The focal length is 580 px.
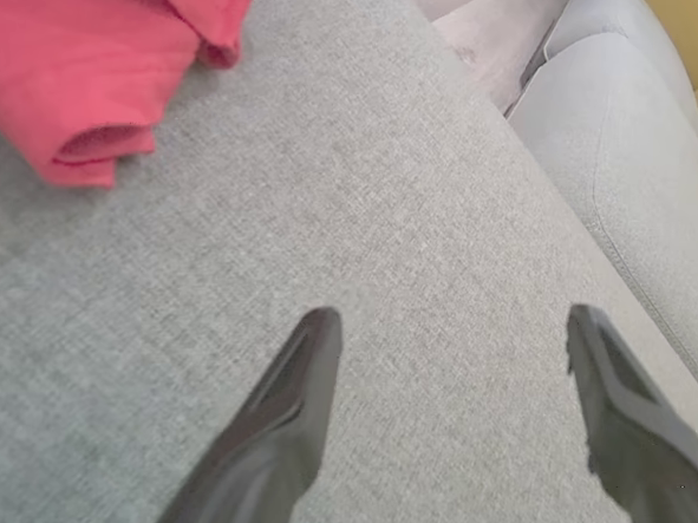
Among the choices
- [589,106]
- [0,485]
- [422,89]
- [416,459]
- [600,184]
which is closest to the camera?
[0,485]

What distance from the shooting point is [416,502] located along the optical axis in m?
0.161

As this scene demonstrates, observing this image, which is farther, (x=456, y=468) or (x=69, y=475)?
(x=456, y=468)

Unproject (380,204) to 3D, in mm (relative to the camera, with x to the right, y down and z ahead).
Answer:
(12, -21, 212)

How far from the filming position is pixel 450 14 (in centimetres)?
152.3

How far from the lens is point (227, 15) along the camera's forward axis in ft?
0.566

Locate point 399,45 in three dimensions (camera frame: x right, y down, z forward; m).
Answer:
(0.027, -0.111, 0.299)

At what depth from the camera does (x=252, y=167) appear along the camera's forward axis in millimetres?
180

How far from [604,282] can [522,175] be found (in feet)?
0.287

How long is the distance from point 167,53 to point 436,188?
127 mm

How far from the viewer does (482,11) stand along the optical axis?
1741mm

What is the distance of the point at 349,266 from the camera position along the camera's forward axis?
186 mm

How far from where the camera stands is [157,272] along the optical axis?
146mm

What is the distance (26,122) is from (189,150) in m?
0.053

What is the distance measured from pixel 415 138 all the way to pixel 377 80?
3.0cm

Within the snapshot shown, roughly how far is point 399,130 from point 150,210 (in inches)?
4.98

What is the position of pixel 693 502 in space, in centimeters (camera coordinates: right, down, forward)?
(4.0, 2.8, 6.1)

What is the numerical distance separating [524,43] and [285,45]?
1968mm

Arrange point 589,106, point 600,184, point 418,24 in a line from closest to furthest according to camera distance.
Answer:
point 418,24 < point 600,184 < point 589,106

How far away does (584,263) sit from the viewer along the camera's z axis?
336mm

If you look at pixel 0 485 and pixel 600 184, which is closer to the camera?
pixel 0 485

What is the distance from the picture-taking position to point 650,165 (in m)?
0.741

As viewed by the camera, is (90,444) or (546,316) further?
(546,316)
